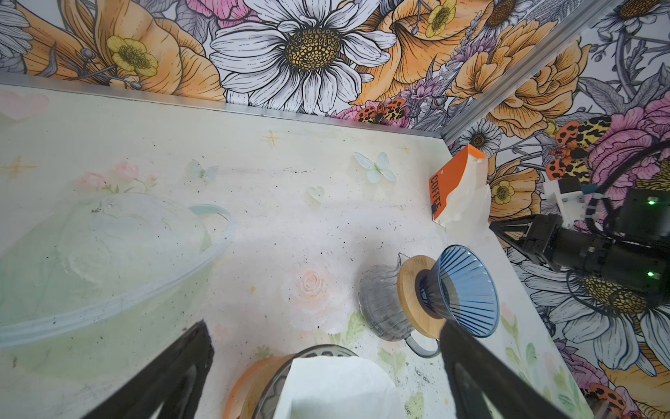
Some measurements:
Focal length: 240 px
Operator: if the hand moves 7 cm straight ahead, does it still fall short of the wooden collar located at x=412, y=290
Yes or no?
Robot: yes
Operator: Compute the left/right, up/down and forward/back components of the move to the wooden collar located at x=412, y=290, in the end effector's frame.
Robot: right 12 cm / down 15 cm / forward 16 cm
